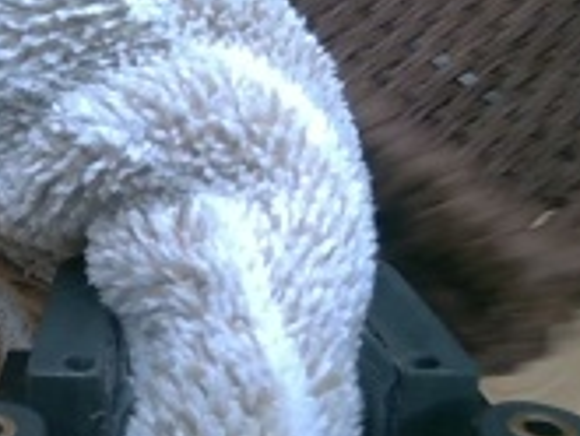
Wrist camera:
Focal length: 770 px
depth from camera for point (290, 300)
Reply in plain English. Point (290, 300) is at a depth of 0.082 m.
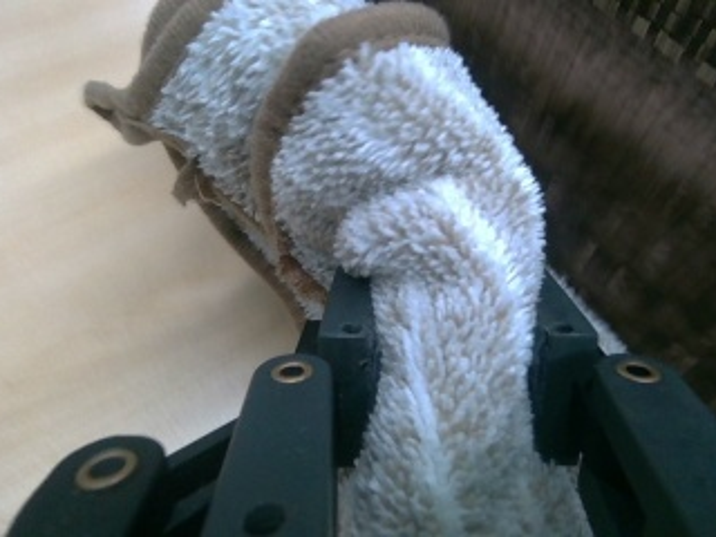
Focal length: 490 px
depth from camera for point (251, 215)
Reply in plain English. Point (251, 215) is at a depth of 0.120 m.
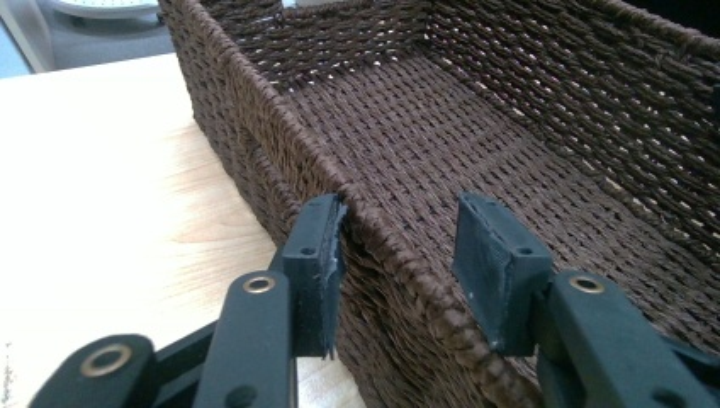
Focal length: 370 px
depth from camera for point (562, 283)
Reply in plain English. Point (562, 283) is at a depth of 0.069 m.
